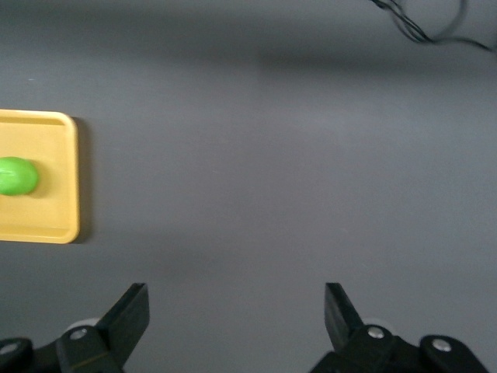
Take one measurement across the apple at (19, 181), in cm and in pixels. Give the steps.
Physical size ~ 7.2 cm
Edge pixels: (19, 158), (19, 194)
Size in the image = 194 - 158 = 36 px
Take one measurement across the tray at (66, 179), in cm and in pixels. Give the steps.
Physical size ~ 26.6 cm
Edge pixels: (39, 112), (39, 242)
Size in the image = 242 - 112 = 130 px
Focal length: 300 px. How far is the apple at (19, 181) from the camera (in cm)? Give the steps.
Depth = focal length * physical size / size in the image = 300 * 7.2 / 36 = 60.0 cm
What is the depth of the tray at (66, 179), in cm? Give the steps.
Depth = focal length * physical size / size in the image = 300 * 26.6 / 130 = 61.4 cm
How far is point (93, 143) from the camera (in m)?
0.61
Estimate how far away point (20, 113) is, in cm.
58.3
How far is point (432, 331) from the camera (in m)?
0.65
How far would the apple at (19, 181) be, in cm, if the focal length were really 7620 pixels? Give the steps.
Depth = focal length * physical size / size in the image = 7620 * 7.2 / 36 = 1524.0 cm
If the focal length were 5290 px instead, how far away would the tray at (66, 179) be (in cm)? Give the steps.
Depth = focal length * physical size / size in the image = 5290 * 26.6 / 130 = 1082.4 cm
